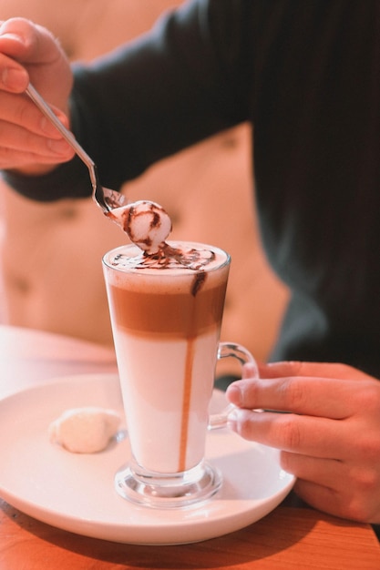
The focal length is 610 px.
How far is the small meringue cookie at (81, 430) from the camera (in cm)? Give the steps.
Endpoints: (49, 429), (122, 429)
True span: about 6.4 cm
Span in pixels = 122 - 49 = 73 px
Depth = focal length * true span / span in pixels = 610 * 6.4 / 73 = 53.5 cm
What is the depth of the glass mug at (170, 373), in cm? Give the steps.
Endpoints: (173, 240), (190, 504)
True span: about 20.4 cm
Span in pixels = sqrt((190 - 173)^2 + (504 - 240)^2) = 265 px
Depth = focal length * true span / span in pixels = 610 * 20.4 / 265 = 47.0 cm
